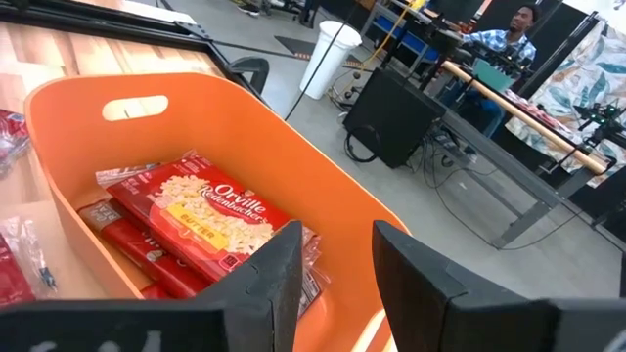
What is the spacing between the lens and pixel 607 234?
3.177m

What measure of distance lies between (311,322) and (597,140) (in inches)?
103.95

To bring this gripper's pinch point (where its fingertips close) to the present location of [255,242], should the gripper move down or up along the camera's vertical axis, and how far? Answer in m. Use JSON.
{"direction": "down", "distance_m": 0.037}

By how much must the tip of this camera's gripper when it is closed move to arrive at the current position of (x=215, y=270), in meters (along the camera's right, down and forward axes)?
(-0.083, 0.052, 0.130)

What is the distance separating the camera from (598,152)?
2017mm

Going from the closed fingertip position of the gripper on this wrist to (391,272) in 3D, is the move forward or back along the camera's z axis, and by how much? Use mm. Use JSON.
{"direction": "back", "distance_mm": 24}

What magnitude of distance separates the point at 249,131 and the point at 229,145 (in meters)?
0.032

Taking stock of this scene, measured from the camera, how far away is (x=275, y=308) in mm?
60

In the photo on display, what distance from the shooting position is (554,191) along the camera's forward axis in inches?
79.56

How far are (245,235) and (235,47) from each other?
2806 millimetres

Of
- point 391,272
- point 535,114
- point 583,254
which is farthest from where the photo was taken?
point 583,254

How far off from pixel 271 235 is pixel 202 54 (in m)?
0.474

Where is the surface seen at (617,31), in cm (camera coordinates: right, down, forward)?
(266.9, -126.6, 273.2)

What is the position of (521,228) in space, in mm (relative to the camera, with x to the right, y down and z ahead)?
(1460, 353, 2165)

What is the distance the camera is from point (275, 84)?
2.595 meters

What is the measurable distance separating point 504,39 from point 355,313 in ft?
9.764

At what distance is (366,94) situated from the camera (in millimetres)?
2262

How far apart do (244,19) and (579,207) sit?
4058 mm

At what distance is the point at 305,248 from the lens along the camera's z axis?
287 mm

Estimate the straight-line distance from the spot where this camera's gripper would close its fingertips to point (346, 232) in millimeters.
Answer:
191

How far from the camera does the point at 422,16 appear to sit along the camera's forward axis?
2.448 meters

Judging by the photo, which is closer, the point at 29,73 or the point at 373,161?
the point at 29,73

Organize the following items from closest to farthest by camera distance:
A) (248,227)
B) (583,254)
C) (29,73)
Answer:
(248,227) < (29,73) < (583,254)

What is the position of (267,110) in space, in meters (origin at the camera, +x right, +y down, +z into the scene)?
(-0.043, -0.066, 0.312)

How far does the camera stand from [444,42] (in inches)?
102.34

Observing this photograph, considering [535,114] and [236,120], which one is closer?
[236,120]

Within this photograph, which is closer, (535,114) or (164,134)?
(164,134)
